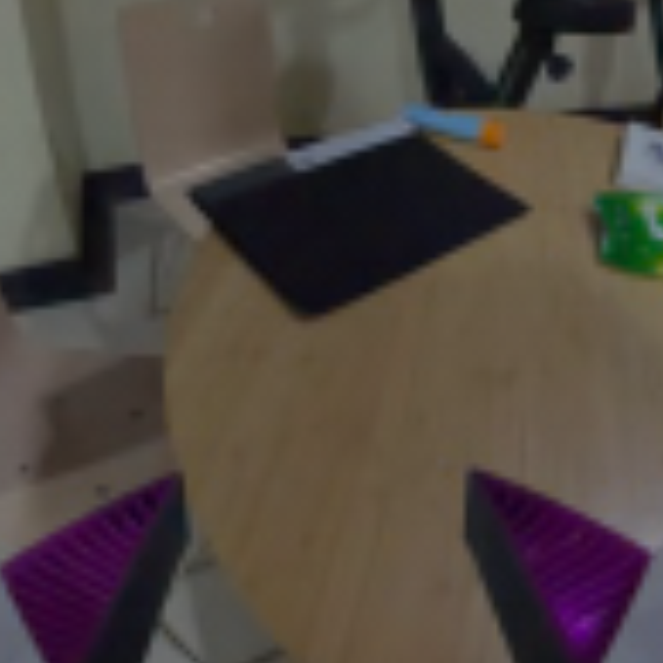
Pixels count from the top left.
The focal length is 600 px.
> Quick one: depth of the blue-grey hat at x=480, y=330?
No blue-grey hat in view, so I can't say.
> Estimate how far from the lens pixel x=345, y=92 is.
about 2117 mm
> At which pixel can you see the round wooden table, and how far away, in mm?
x=454, y=454, 438 mm
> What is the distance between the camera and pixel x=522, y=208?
about 668 mm
